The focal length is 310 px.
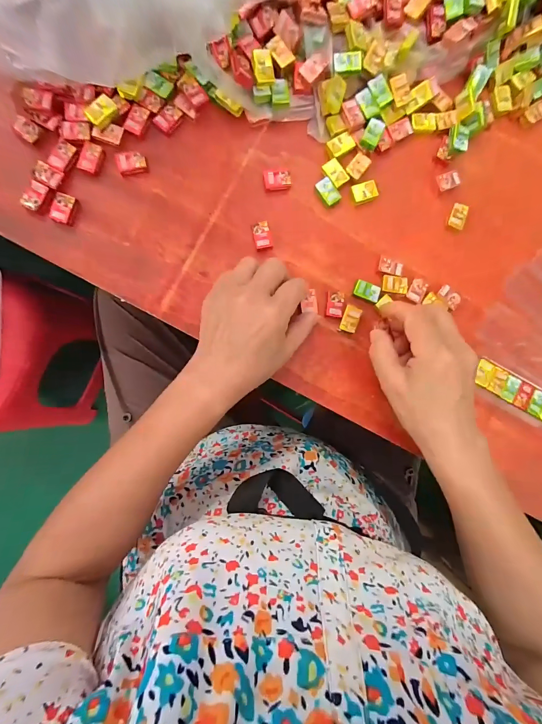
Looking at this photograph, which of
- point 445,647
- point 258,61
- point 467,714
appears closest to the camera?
point 467,714

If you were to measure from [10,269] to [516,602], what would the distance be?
81.5 centimetres

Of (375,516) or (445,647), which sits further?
(375,516)

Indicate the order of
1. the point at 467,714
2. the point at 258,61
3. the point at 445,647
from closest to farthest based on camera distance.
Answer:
the point at 467,714
the point at 445,647
the point at 258,61

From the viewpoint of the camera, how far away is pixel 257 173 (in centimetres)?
30.8

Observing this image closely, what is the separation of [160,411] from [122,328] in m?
0.225

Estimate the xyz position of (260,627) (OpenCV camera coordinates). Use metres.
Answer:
(-0.006, 0.151, 0.179)

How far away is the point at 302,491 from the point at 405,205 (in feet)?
1.000

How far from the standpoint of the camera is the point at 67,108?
0.917 ft

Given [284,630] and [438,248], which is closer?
[284,630]

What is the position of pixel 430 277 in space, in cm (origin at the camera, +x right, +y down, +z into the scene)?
(16.3, -8.6, 32.0)

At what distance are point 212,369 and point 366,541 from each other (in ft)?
0.608

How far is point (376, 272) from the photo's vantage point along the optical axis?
0.318m

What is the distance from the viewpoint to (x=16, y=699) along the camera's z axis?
0.152 meters

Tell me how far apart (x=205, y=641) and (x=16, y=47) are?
0.388 meters

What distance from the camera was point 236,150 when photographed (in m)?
0.305

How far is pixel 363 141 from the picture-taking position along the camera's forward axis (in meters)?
0.308

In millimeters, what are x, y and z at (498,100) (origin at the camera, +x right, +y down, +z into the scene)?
(239, -274, 330)

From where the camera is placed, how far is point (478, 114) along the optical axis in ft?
1.041

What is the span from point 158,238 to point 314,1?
250 millimetres

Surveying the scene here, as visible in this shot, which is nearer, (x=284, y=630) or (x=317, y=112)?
(x=284, y=630)

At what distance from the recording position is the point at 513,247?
335 mm

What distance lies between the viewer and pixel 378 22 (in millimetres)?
301
